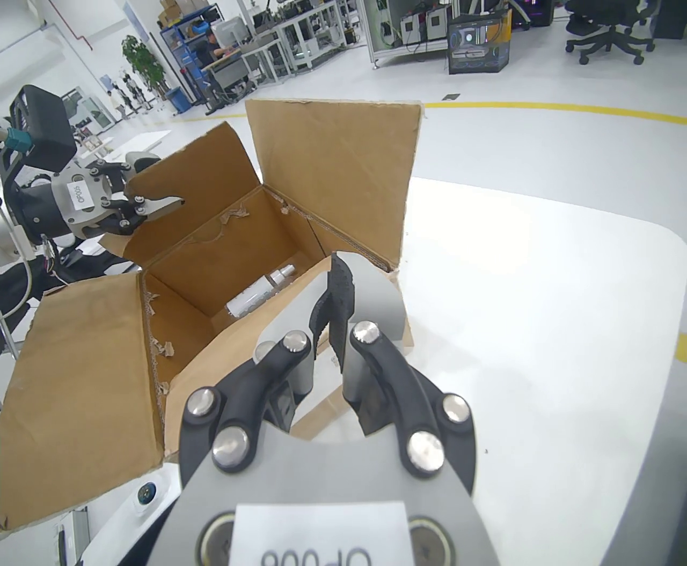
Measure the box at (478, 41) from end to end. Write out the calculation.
Physical span: about 49.5 cm
Edge pixels: (448, 42), (510, 40)
Span in pixels = sqrt((510 - 448)^2 + (42 - 40)^2) = 62 px
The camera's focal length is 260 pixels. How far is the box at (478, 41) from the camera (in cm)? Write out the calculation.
Depth = focal length * physical span / span in pixels = 260 * 49.5 / 62 = 207.6 cm
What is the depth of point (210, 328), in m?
0.441
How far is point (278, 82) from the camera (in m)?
4.311
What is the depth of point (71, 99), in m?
4.537
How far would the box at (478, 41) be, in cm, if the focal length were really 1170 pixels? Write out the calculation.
Depth = focal length * physical span / span in pixels = 1170 * 49.5 / 62 = 934.1 cm
